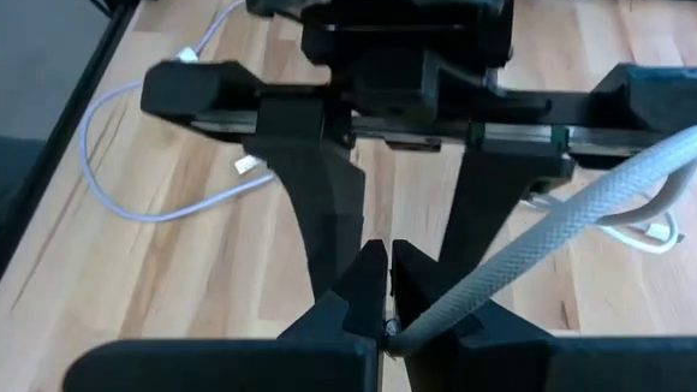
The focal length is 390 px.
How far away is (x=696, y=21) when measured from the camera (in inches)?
14.77

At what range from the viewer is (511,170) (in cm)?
11.0

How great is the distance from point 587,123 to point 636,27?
0.37 meters

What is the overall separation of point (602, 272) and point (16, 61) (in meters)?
0.54

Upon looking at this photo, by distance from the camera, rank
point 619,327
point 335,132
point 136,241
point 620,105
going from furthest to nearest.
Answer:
1. point 136,241
2. point 619,327
3. point 335,132
4. point 620,105

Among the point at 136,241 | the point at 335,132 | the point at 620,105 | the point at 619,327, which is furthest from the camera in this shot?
the point at 136,241

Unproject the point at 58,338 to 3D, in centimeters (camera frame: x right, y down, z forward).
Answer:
(-19.4, 9.5, 26.2)

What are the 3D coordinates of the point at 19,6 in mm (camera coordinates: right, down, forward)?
(-350, -202, 415)

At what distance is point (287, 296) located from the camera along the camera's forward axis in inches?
10.68

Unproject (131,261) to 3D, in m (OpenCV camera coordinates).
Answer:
(-0.157, 0.047, 0.283)

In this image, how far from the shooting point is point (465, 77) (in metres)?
0.11

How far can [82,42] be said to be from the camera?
0.38m

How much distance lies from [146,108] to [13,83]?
13.70 inches

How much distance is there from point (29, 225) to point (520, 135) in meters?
0.35

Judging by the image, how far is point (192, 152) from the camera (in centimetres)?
32.2

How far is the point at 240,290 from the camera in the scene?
0.896 feet

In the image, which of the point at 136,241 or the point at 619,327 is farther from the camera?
the point at 136,241

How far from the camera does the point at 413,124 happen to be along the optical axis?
13.0cm

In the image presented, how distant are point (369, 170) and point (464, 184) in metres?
0.20

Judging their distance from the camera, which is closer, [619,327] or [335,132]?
[335,132]

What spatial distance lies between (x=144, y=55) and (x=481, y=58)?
14.14 inches

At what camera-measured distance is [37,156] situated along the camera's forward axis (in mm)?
324

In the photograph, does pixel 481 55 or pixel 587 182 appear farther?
pixel 587 182
